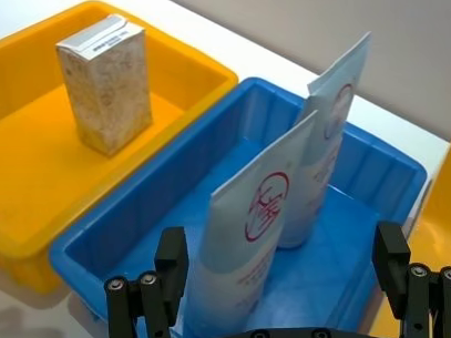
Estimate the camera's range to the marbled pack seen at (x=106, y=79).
Approximately 33.7cm.

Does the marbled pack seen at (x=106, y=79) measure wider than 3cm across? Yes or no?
Yes.

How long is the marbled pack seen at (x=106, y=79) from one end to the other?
10.9cm or so.

